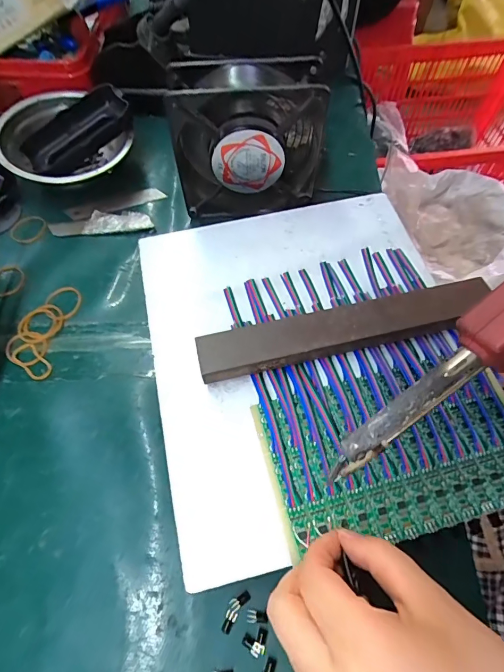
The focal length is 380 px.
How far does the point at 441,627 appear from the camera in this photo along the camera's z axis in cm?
15.3

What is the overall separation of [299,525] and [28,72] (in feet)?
1.651

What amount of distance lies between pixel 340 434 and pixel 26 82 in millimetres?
482

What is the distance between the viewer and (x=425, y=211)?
81.9 centimetres

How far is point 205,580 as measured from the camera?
20.9cm

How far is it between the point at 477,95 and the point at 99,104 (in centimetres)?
155.1

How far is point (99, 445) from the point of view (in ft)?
0.909

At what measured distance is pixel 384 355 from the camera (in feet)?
0.873

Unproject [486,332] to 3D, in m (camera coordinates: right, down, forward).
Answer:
(0.112, -0.002, 0.182)

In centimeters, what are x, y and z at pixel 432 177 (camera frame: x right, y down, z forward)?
(41.7, -36.6, 88.2)

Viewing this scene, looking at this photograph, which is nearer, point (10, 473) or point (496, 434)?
point (496, 434)

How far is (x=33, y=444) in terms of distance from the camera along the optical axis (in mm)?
278

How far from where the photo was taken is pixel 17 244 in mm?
361

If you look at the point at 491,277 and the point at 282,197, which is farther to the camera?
the point at 491,277

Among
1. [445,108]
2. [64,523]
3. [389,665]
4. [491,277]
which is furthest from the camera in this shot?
[445,108]

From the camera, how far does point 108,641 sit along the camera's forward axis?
227 mm

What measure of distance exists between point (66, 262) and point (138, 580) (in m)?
0.265

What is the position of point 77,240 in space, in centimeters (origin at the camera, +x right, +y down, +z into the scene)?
(-16.5, -9.0, 36.1)

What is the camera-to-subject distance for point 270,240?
12.55 inches

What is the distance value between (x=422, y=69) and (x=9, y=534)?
1.795 metres

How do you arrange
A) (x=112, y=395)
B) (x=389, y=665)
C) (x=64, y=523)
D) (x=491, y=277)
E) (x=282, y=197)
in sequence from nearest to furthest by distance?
(x=389, y=665)
(x=64, y=523)
(x=112, y=395)
(x=282, y=197)
(x=491, y=277)

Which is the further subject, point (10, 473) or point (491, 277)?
point (491, 277)

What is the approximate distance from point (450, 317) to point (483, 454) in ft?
0.292
